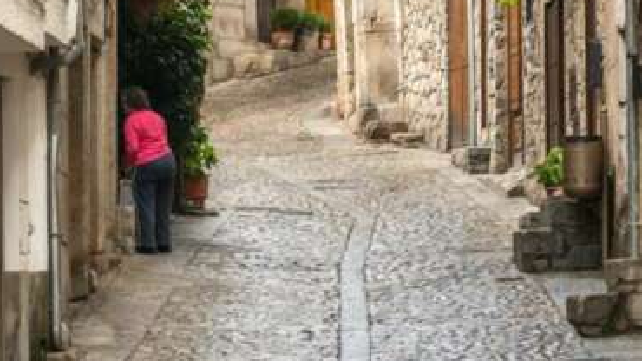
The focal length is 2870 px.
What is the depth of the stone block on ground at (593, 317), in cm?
1800.0
